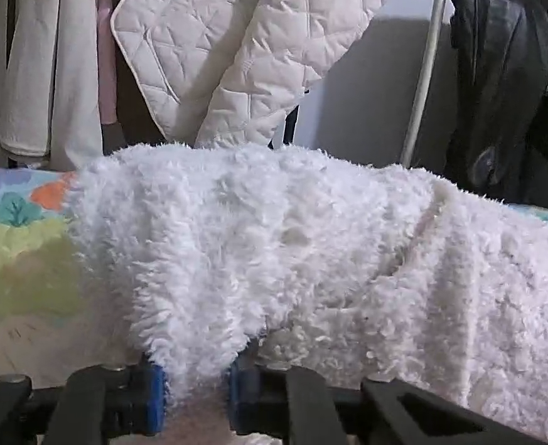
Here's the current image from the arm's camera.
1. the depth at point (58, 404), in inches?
3.0 inches
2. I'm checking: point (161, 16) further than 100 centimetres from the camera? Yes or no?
no
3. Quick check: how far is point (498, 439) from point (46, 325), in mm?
278 millimetres
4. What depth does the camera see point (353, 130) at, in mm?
1135 millimetres
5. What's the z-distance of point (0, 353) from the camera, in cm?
24.2 centimetres
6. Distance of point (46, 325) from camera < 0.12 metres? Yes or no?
no
